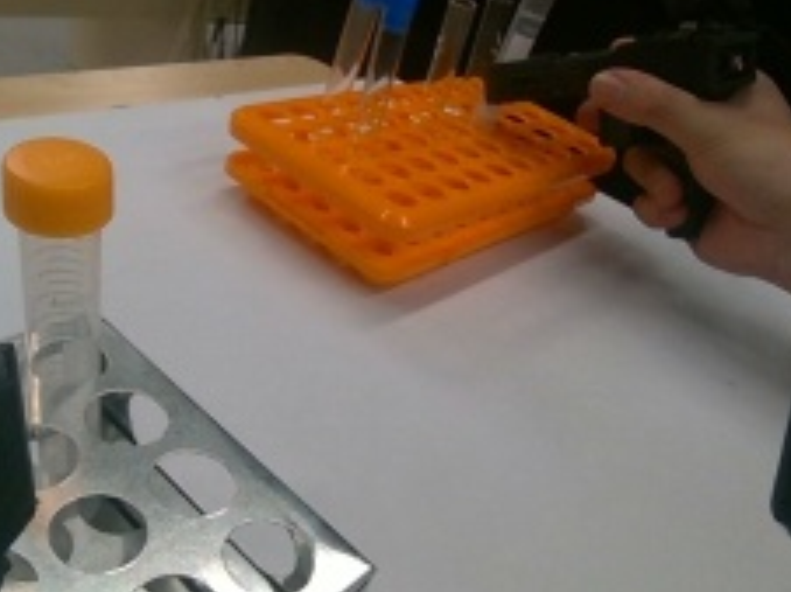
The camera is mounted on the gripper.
Input: I need the width of the orange cap near [57, 169].
Output: 0.8 inches
Input: What's the spatial distance between the orange cap near [57, 169] and the orange rack near [407, 190]?
Output: 9.7 inches
